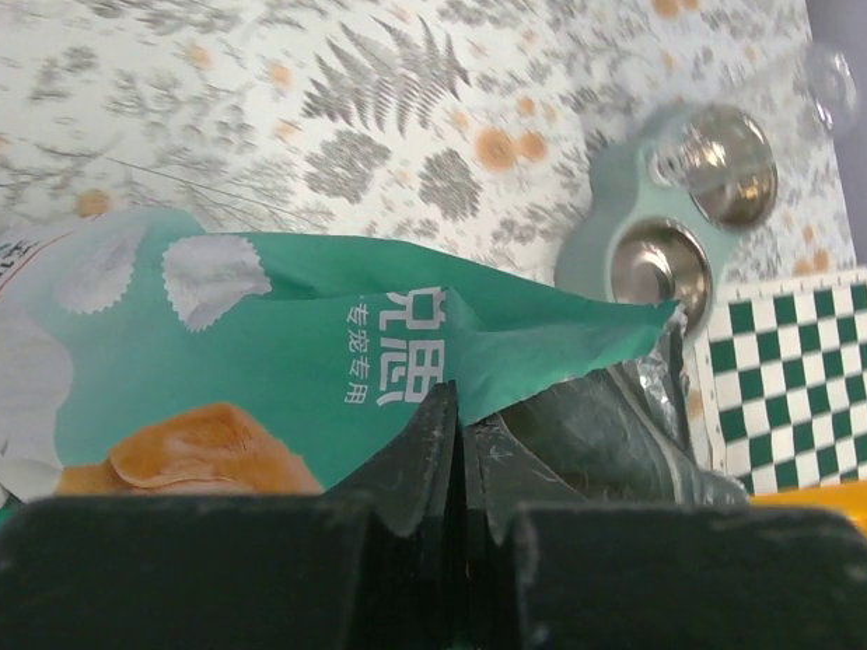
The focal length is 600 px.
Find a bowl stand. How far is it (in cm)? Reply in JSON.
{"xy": [600, 244], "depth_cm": 53.8}
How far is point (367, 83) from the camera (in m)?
0.496
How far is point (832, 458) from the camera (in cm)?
71.8
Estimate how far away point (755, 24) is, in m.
0.721
